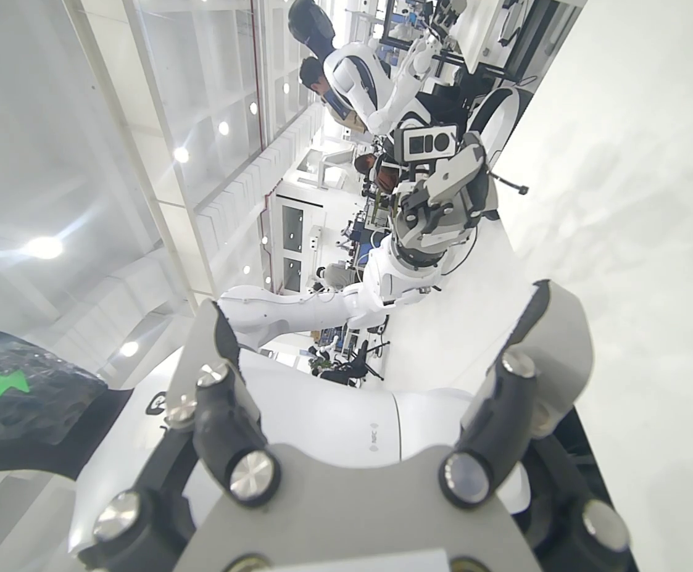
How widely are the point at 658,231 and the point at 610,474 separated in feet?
0.637

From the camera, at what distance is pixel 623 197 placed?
0.237 meters

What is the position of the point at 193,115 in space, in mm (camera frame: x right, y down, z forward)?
(-2193, -2494, 4231)

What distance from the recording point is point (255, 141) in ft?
18.628

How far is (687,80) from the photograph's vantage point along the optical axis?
200mm

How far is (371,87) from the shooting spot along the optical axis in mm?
1400

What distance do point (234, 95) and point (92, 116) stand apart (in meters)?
2.319

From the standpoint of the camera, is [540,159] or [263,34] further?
[263,34]

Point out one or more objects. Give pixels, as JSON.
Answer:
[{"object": "zip tie", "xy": [513, 184]}]

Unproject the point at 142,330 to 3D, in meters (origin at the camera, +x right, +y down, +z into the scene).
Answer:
(-3.182, 0.706, 4.610)

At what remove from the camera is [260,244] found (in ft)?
20.732

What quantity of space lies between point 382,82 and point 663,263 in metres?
1.567

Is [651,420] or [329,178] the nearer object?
[651,420]

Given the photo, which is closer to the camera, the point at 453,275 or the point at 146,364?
the point at 453,275

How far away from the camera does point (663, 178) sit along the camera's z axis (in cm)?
20.5

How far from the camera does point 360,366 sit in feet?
13.409

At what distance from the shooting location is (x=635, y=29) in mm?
260

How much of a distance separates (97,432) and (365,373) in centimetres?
382.3
